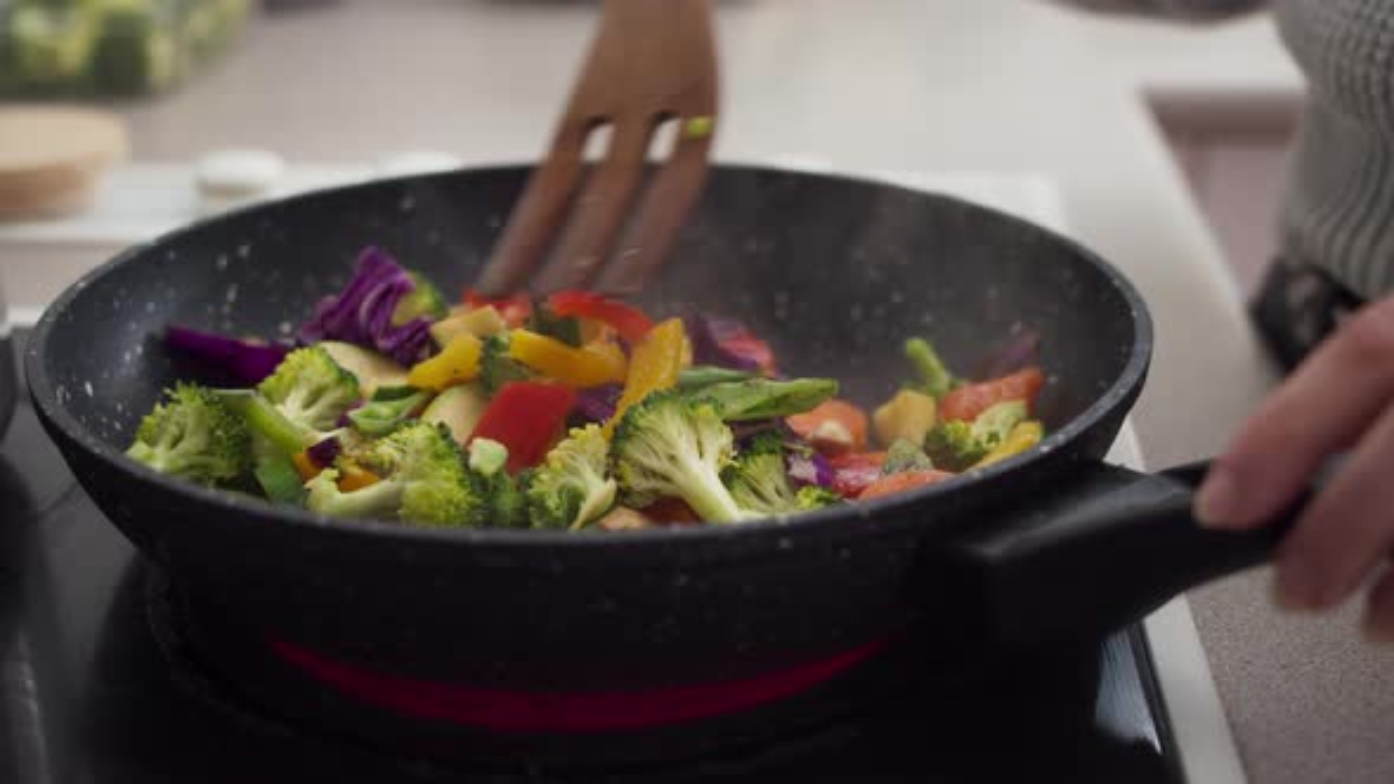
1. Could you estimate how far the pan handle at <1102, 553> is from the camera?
51.8cm
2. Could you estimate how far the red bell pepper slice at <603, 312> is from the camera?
70.2cm
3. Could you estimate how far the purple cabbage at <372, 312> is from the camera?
72.0cm
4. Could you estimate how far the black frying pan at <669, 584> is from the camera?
52.3cm
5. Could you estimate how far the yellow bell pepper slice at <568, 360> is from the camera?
66.5cm
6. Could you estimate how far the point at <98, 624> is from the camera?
62.5cm
